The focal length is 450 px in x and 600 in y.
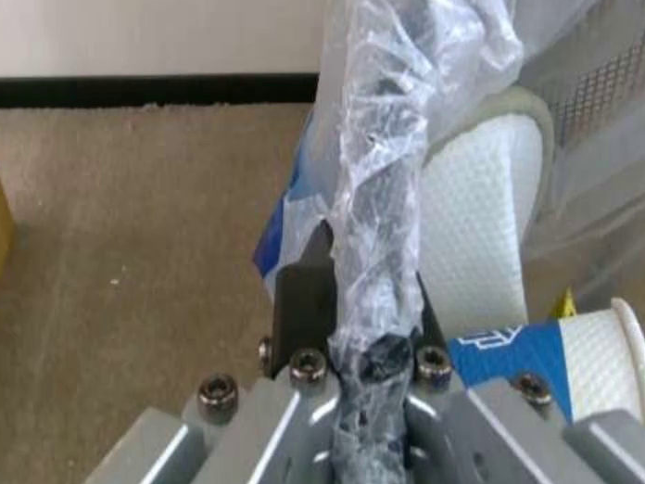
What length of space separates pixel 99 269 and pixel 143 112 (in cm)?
31.4

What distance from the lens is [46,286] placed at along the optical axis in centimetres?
61.3

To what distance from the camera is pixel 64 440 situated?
1.621ft

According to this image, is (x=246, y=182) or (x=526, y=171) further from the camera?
(x=246, y=182)

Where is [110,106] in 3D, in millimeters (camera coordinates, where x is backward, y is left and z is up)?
(-865, 409, 198)

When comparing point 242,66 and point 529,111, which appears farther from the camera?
point 242,66

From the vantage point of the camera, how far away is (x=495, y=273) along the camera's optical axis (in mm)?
176

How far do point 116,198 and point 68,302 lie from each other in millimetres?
169

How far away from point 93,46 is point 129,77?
0.072 meters

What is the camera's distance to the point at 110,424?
0.511 m

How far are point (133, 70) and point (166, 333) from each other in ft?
1.453

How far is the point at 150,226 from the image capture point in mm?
699

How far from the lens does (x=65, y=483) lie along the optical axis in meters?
0.468

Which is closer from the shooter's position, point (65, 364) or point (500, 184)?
point (500, 184)

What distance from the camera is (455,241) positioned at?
0.572 feet

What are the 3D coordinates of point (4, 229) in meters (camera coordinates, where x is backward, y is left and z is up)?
(-0.632, 0.460, 0.014)

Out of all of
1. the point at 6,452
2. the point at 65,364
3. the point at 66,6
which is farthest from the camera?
the point at 66,6

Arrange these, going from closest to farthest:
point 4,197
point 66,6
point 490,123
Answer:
1. point 490,123
2. point 4,197
3. point 66,6

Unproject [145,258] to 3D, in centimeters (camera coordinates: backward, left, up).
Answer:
(-66.3, 26.1, -1.8)

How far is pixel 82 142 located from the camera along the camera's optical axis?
801 millimetres

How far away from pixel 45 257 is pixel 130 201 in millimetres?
141

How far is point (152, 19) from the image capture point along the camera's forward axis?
79.9 cm

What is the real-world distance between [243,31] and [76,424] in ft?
1.887
